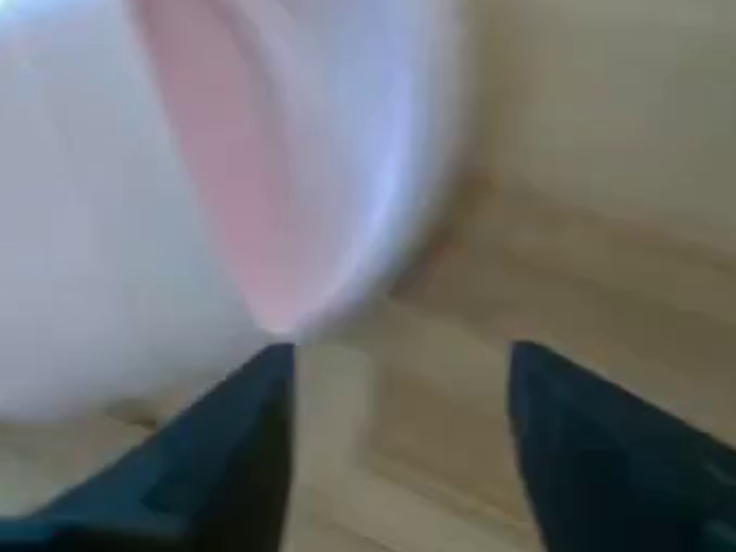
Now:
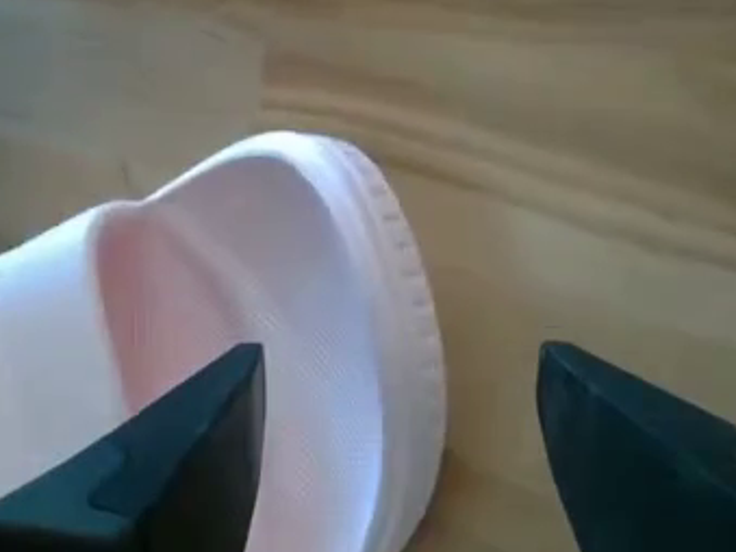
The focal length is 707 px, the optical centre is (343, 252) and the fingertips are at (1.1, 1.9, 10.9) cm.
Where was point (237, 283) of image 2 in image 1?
[261, 21]
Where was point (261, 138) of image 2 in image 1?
out of view
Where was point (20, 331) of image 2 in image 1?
[50, 53]
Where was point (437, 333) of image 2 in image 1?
[474, 51]
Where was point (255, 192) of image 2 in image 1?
out of view
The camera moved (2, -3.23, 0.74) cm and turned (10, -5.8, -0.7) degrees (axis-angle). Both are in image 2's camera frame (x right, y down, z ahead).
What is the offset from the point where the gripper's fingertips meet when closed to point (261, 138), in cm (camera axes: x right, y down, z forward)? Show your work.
Same point in image 1: out of view, so can't triangulate
Estimated depth ≈ 13.9 cm
Right of the camera = (x - centre x) × depth / focal length = (261 - 343) × 13.9 / 707 = -1.6 cm
Down from the camera = (y - centre y) × depth / focal length = (138 - 252) × 13.9 / 707 = -2.2 cm
Offset = (right, down, depth) - fingertips = (-1.6, -2.2, 13.9) - (1.1, 1.9, 10.9) = (-2.7, -4.1, 3.0) cm
Would closing now pinch that exact spot? no
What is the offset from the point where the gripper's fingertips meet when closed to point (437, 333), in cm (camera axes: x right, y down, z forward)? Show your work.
Same point in image 1: (474, 51)
Lens distortion: small
With the camera's turn undone = (474, 51) rotated by (-10, 5.8, 0.7) degrees = (546, 178)
Disparity in y = 178 - 333 = -155 px
Pixels from centre = 178 - 252 = -74 px
Depth = (focal length × move down - pixels from centre × move ahead) / disparity = (707 × (-3.23) - (-74) × 0.74) / (-155) = (-2283.61 - (-54.76)) / (-155) = -2228.85 / (-155) = 14.4 cm
Right of the camera = (x - centre x) × depth / focal length = (437 - 343) × 14.4 / 707 = 1.9 cm
Down from the camera = (y - centre y) × depth / focal length = (333 - 252) × 14.4 / 707 = 1.6 cm
Offset = (right, down, depth) - fingertips = (1.9, 1.6, 14.4) - (1.1, 1.9, 10.9) = (0.8, -0.3, 3.5) cm
Would closing now pinch that exact spot? no
